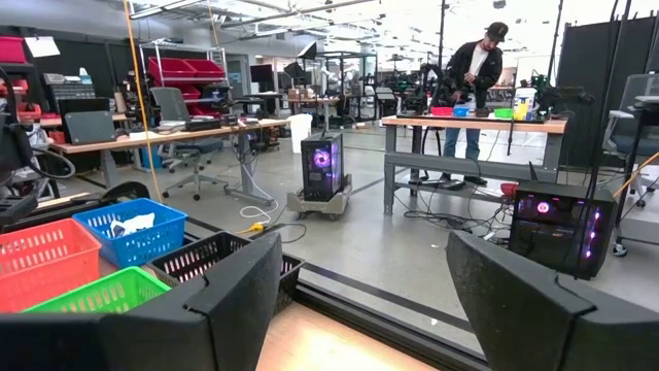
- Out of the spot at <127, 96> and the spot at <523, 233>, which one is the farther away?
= spot at <127, 96>
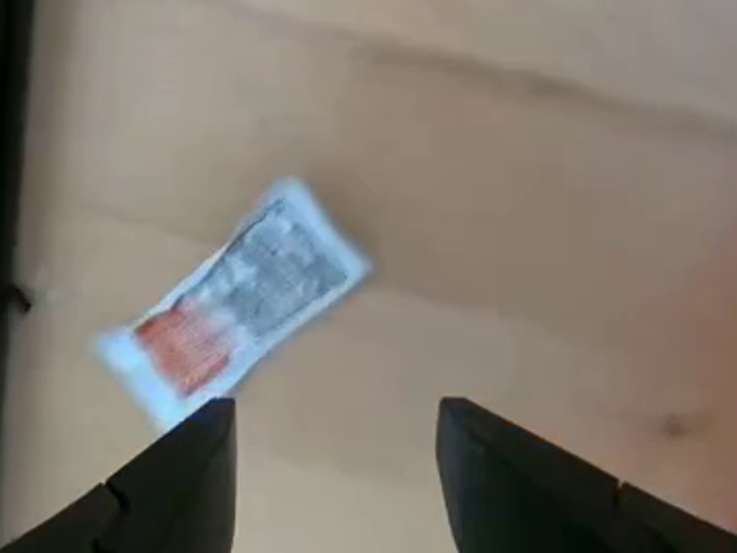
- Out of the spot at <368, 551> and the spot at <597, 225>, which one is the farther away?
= spot at <368, 551>
